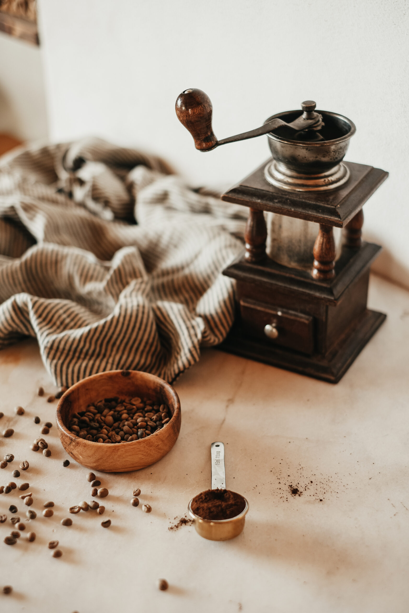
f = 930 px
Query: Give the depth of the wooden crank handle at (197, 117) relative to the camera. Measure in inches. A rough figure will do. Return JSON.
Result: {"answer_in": 28}
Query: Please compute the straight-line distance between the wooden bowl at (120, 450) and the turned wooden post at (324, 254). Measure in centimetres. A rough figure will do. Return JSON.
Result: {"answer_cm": 23}
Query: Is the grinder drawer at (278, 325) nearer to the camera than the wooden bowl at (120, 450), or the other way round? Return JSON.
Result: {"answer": "wooden bowl"}
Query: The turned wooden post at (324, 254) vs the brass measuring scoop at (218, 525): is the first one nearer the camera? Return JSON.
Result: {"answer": false}
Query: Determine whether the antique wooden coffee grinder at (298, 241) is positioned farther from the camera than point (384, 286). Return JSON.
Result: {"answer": false}
